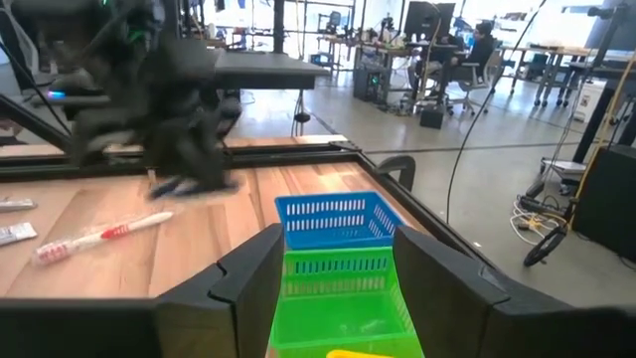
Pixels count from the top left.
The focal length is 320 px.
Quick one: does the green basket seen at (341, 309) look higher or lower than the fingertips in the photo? lower
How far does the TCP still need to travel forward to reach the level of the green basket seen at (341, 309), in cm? 17.6
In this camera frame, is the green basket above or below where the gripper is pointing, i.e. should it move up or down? down
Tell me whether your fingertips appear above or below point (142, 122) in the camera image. below
